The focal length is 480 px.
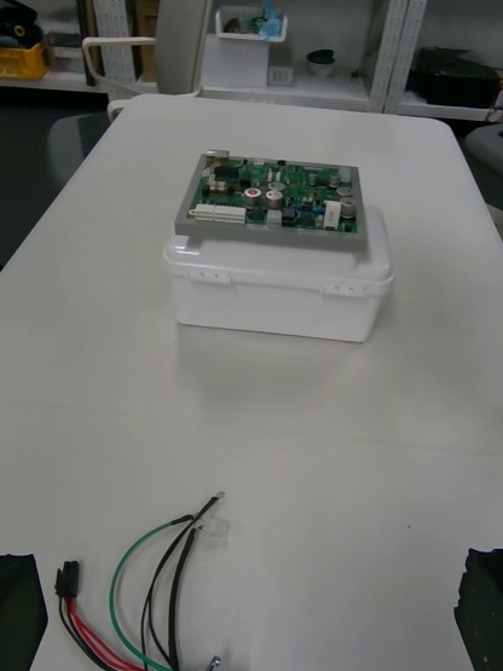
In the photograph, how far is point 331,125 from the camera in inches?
42.20

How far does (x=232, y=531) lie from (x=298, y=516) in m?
0.060

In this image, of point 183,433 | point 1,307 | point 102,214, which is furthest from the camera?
point 102,214

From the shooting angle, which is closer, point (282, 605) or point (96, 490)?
point (282, 605)

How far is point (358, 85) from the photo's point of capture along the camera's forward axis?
2858 mm

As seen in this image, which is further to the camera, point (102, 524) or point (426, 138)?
point (426, 138)

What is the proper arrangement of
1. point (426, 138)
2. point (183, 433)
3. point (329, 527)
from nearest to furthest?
point (329, 527)
point (183, 433)
point (426, 138)

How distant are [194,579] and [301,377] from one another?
0.789ft

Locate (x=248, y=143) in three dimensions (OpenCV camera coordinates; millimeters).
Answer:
(-6, -391, 978)

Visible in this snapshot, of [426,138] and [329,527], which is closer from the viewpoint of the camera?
[329,527]

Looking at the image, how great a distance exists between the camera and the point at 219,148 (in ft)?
3.128

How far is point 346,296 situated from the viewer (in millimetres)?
505

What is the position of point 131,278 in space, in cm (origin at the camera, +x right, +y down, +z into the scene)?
(-16.3, -7.7, 65.0)

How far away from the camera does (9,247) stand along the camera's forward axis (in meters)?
1.892

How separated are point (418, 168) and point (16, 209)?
177.2 cm

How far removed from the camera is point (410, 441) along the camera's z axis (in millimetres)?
478

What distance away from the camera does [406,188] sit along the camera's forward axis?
87.5 cm

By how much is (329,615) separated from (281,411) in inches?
7.86

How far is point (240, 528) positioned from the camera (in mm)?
409

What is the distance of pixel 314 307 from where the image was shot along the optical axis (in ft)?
1.725

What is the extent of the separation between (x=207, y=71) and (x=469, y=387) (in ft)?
8.891

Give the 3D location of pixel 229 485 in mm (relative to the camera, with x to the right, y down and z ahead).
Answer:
(-21, 140, 438)

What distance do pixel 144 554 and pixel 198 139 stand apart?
825mm
